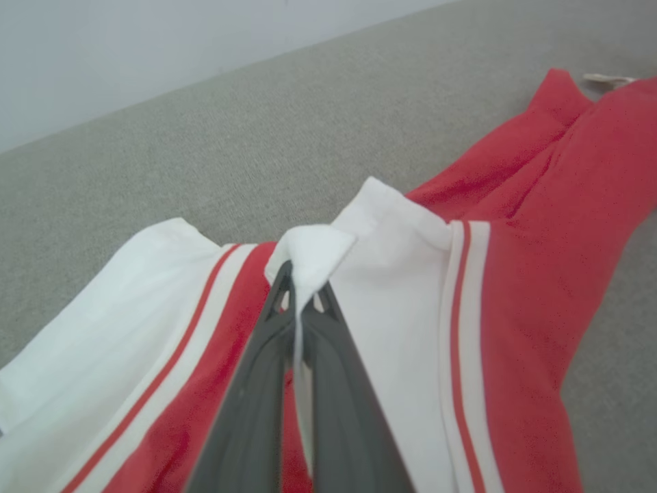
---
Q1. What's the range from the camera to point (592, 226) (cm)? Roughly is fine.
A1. 16 cm

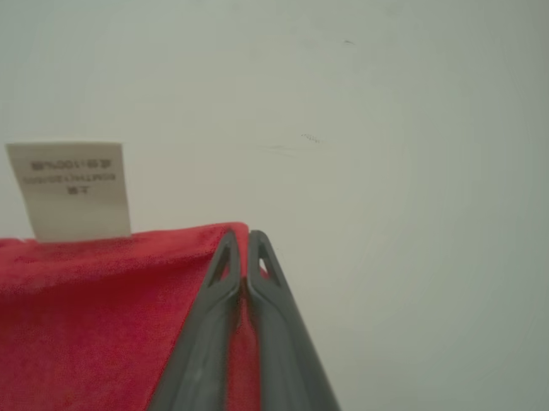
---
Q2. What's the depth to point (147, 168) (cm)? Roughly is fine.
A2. 28 cm

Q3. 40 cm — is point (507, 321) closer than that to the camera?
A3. yes

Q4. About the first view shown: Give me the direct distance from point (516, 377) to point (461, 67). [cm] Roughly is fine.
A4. 26 cm

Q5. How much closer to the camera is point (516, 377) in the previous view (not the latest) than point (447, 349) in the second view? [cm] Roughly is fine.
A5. 16 cm

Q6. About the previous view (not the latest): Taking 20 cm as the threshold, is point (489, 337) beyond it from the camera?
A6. no

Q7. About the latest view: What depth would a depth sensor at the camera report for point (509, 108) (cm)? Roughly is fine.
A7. 31 cm

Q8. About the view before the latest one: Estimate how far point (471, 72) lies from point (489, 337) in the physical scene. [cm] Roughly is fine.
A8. 24 cm

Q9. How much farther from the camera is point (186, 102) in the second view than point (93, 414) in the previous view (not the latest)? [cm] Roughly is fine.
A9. 17 cm

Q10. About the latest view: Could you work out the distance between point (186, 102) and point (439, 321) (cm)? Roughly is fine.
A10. 32 cm

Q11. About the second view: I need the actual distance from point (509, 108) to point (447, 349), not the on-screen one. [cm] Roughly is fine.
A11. 24 cm

